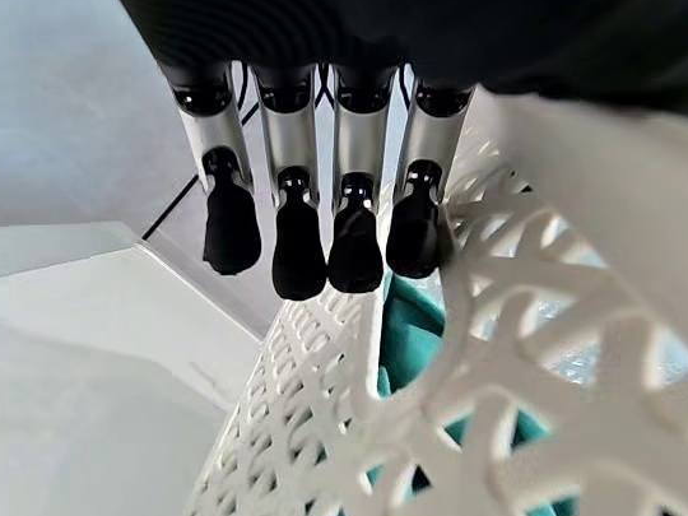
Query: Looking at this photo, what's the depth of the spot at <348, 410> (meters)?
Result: 0.095
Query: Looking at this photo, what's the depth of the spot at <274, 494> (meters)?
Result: 0.093
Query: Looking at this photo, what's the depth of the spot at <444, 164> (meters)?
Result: 0.095
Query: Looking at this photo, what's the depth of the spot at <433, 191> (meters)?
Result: 0.095
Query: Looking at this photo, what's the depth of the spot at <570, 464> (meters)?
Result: 0.054
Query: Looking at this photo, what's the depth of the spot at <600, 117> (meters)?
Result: 0.073
